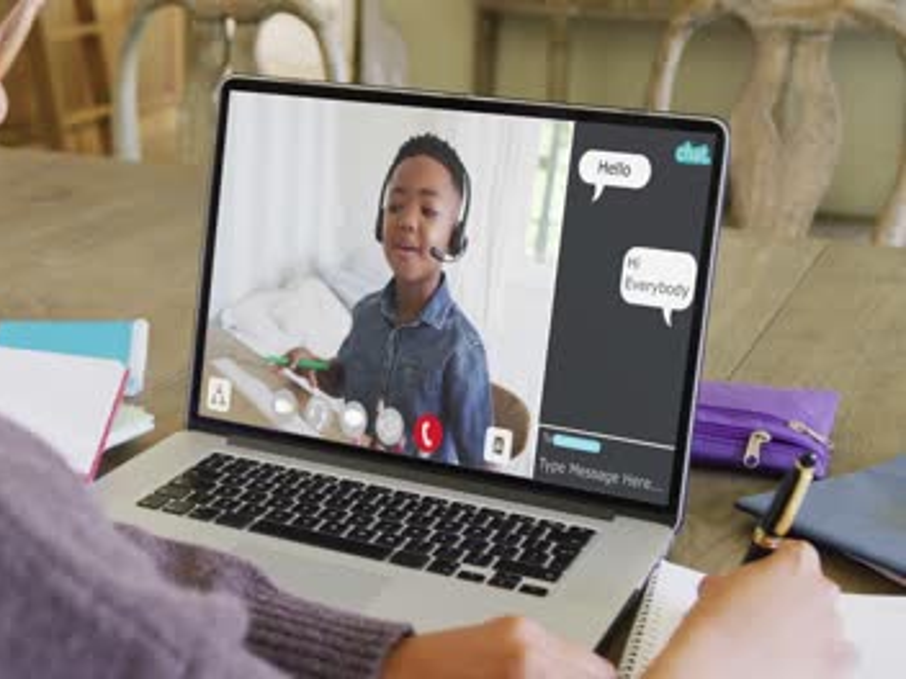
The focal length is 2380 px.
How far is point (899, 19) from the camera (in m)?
2.15
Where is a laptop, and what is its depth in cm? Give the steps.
Pixel: (443, 351)
Edges: (207, 546), (711, 119)
Span in pixels = sqrt((711 - 207)**2 + (546 - 119)**2) = 661 px
Physical span ~ 40.1 cm
Depth = focal length * physical span / span in pixels = 2380 * 40.1 / 661 = 144.4 cm
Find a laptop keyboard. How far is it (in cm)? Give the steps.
Pixel: (374, 520)
Edges: (142, 500), (575, 556)
Span in pixels = sqrt((575 - 142)**2 + (556 - 500)**2) = 437 px
Physical span ~ 25.7 cm
Depth = focal length * physical span / span in pixels = 2380 * 25.7 / 437 = 140.0 cm
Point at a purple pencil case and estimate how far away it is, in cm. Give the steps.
Pixel: (763, 425)
Edges: (693, 425), (832, 425)
Span in pixels = 832 - 693 = 139 px
Physical span ~ 8.7 cm
Depth = focal length * physical span / span in pixels = 2380 * 8.7 / 139 = 149.0 cm
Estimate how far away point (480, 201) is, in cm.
145.6
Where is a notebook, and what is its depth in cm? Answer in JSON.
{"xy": [29, 392], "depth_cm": 152.3}
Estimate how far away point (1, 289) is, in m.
1.87
